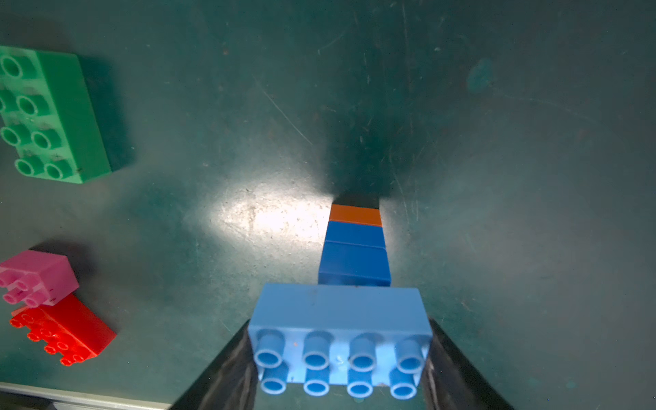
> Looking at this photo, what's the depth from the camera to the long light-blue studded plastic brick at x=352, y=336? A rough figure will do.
8 cm
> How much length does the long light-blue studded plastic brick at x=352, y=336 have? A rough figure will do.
6 cm
